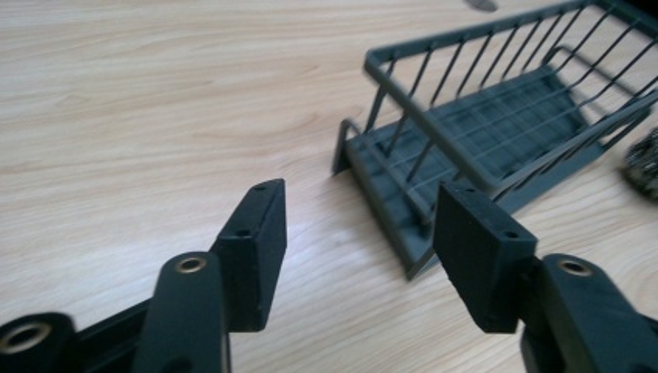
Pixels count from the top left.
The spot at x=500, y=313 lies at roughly 7 cm from the camera.
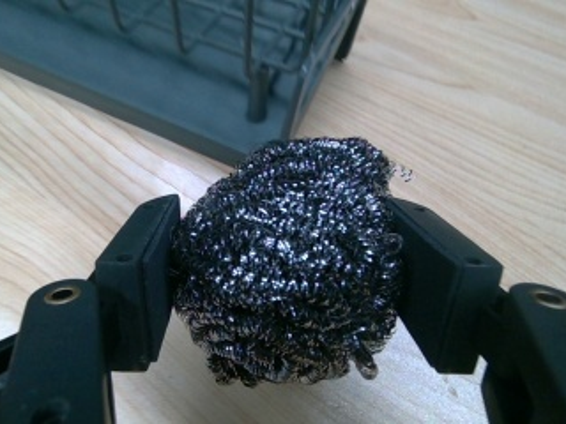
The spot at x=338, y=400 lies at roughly 13 cm from the camera.
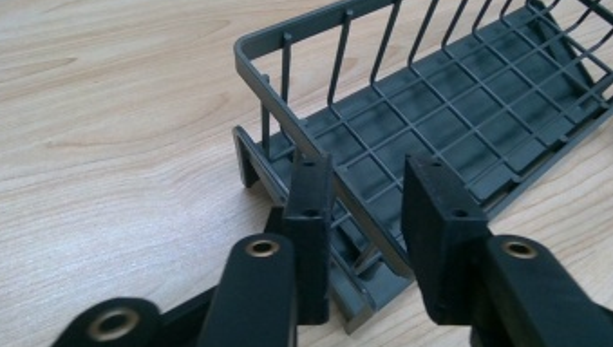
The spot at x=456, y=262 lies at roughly 8 cm from the camera.
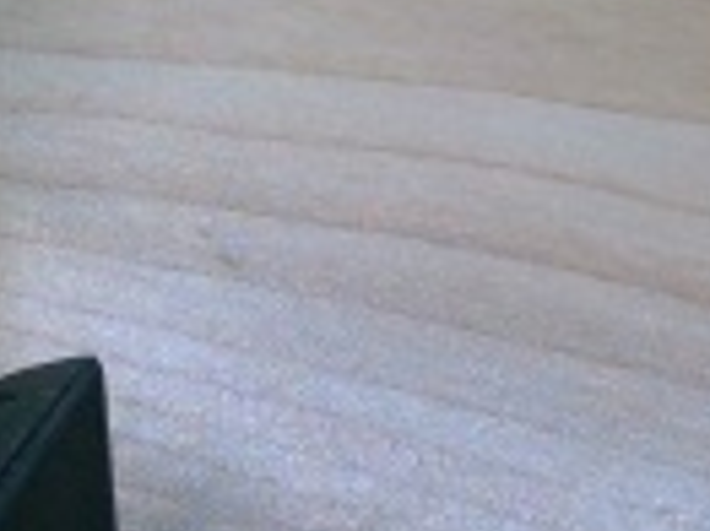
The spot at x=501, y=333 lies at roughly 12 cm from the camera.
